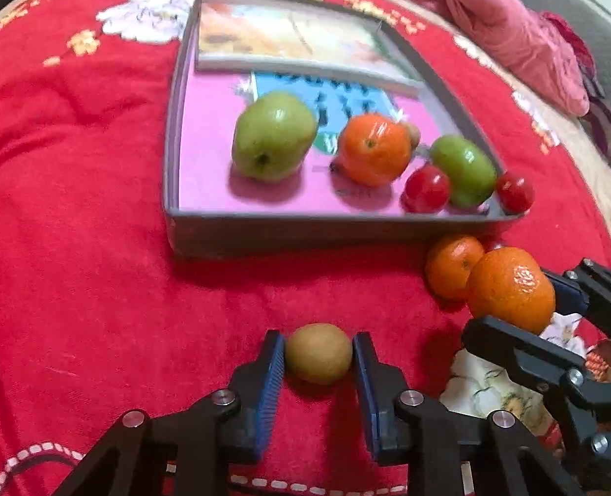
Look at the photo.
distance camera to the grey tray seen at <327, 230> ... 5.1 in
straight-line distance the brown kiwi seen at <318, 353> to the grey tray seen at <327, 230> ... 2.0 in
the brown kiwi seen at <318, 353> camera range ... 4.3 in
